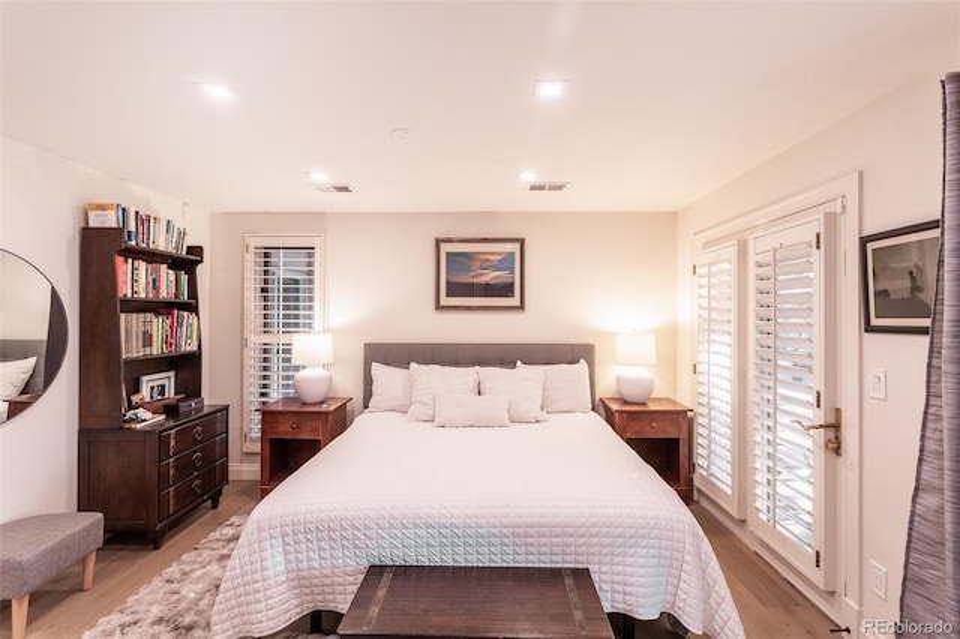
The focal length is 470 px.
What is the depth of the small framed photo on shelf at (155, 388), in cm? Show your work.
Opposite edges: (139, 386), (175, 386)
Real size ≈ 28.9 cm
Size in pixels = 175 − 139 = 36 px
Distance from the camera = focal length × real size / size in pixels = 470 × 28.9 / 36 = 377.3 cm
